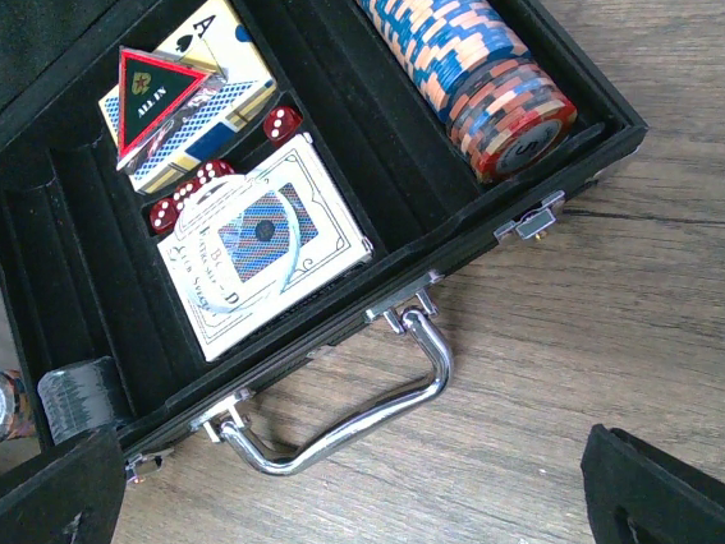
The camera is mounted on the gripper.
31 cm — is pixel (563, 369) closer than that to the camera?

Yep

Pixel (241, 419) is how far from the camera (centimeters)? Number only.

20.9

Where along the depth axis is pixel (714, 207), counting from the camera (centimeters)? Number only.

18.4

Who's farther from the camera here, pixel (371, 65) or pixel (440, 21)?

pixel (371, 65)

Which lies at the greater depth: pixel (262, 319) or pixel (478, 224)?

pixel (262, 319)

